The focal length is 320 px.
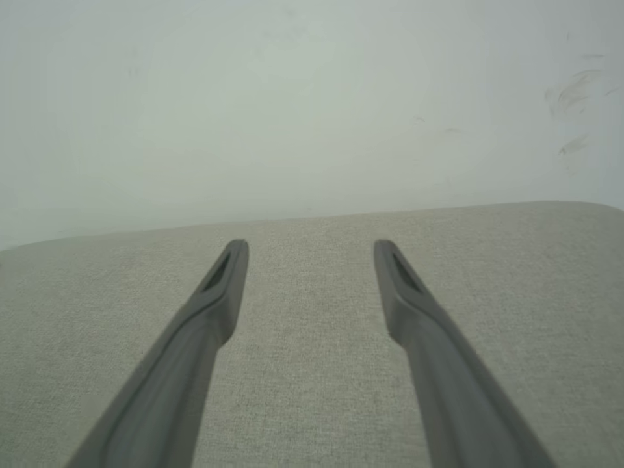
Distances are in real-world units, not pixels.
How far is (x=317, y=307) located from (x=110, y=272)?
0.30 metres

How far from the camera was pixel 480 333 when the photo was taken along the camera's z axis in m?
0.26

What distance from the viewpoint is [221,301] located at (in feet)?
0.27

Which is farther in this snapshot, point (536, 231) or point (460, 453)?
point (536, 231)

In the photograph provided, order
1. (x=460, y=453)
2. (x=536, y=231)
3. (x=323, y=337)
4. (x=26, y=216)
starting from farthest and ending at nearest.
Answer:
1. (x=26, y=216)
2. (x=536, y=231)
3. (x=323, y=337)
4. (x=460, y=453)

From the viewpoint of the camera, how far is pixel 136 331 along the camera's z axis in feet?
1.03

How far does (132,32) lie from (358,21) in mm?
381

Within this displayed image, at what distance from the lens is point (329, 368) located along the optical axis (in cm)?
25.2

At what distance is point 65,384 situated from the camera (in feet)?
0.90

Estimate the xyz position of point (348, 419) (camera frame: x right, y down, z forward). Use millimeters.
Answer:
(25, 129, 220)

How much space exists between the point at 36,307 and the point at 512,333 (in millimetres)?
519

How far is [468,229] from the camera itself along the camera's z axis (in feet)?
1.30

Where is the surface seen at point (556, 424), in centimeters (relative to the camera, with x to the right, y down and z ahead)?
(15.9, 12.3, 20.0)

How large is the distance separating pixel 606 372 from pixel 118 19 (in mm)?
771

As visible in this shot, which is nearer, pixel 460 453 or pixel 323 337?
pixel 460 453

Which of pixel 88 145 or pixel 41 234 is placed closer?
pixel 88 145

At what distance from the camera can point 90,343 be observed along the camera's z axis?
310 millimetres

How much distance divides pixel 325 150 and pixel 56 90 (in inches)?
21.13

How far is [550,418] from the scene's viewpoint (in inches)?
8.03

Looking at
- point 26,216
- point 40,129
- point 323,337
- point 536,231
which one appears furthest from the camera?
point 26,216

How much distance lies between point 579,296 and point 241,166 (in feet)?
1.80

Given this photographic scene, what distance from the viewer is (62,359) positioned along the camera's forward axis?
29.8 cm

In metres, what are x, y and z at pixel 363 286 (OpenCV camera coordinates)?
(0.052, 0.053, 0.324)
